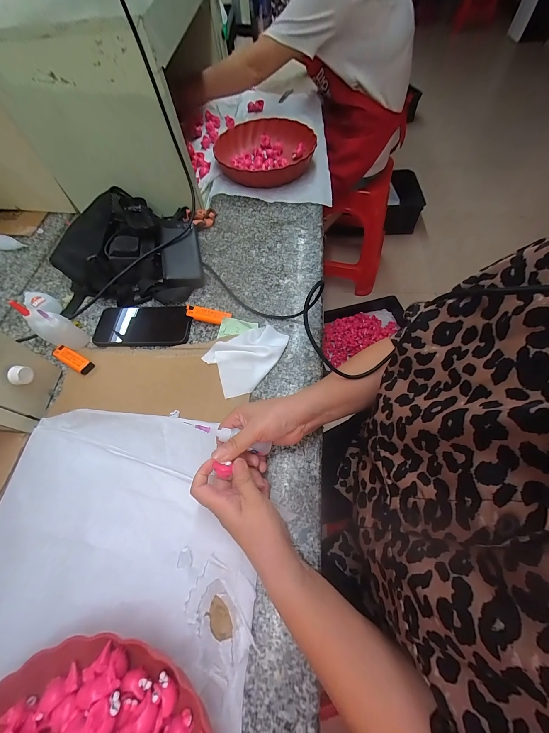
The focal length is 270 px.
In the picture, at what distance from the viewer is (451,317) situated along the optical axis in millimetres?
245

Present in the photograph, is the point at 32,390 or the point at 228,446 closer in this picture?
the point at 228,446

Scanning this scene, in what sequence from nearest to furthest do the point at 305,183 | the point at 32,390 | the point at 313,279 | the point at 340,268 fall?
the point at 32,390
the point at 313,279
the point at 305,183
the point at 340,268

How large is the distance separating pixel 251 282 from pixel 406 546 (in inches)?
18.13

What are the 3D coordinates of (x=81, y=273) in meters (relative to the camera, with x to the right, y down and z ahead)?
(-0.351, -0.169, 0.498)

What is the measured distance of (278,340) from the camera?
455 millimetres

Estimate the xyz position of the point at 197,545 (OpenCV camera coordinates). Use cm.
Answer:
(-8.9, 20.9, 31.8)

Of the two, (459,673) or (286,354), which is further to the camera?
(286,354)

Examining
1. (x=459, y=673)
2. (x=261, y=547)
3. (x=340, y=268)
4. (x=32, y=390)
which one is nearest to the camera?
(x=459, y=673)

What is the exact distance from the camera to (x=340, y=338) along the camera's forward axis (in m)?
1.272

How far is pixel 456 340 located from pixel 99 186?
0.757m

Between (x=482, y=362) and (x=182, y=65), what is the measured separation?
1.237m

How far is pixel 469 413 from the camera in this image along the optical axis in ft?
0.630

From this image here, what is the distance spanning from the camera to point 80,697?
25.6 cm

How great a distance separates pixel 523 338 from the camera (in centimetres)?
18.7

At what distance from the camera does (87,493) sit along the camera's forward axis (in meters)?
0.344

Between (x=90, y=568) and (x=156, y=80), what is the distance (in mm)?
714

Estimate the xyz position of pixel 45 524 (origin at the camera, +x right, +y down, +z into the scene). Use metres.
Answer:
(-0.275, 0.190, 0.328)

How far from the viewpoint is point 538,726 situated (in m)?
0.144

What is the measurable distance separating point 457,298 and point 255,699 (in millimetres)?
425

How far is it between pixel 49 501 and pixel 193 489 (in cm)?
20.1

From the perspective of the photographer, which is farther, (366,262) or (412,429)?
(366,262)

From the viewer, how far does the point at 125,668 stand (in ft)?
0.848
